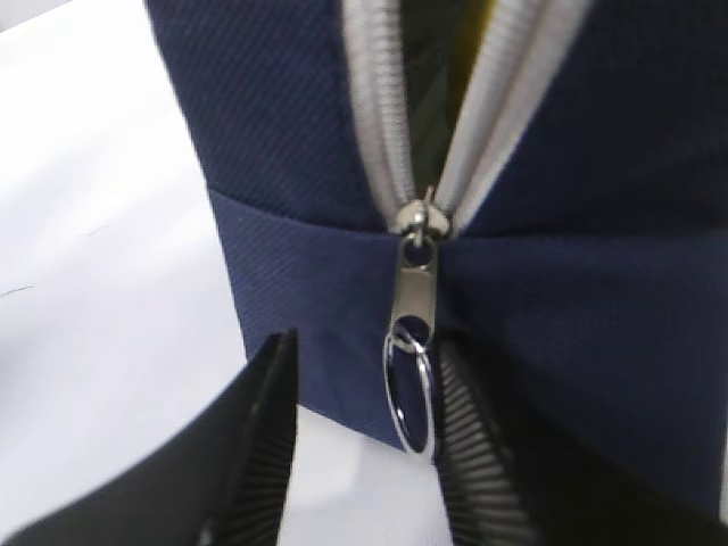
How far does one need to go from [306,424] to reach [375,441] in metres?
0.02

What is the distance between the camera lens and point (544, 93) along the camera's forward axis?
0.236ft

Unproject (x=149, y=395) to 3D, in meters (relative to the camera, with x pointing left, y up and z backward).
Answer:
(0.079, -0.052, -0.203)

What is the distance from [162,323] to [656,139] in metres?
0.20

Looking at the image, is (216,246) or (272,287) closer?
(272,287)

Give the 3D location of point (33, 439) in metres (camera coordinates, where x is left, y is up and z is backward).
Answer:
(0.117, -0.066, -0.198)

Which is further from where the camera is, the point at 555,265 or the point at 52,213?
the point at 52,213

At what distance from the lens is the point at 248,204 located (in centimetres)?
11.2

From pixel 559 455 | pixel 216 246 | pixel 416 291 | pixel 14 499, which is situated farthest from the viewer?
pixel 216 246

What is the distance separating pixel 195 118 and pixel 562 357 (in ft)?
0.27

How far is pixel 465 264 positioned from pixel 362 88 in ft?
0.13

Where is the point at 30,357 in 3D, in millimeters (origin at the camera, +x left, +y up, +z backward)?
(137, -43, -229)

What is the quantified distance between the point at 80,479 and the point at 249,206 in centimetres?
12.9

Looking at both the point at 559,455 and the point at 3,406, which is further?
the point at 3,406

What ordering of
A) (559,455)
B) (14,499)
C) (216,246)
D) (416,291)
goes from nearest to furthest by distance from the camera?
(559,455), (416,291), (14,499), (216,246)

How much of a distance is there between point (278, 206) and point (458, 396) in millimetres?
49

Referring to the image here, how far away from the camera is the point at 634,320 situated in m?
0.10

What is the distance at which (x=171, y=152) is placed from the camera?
34.1 centimetres

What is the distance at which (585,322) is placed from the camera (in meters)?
0.10

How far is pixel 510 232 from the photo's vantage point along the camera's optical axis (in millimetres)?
95

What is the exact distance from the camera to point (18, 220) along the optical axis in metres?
0.31

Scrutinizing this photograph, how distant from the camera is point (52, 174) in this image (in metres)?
0.34

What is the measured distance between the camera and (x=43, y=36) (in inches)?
22.36
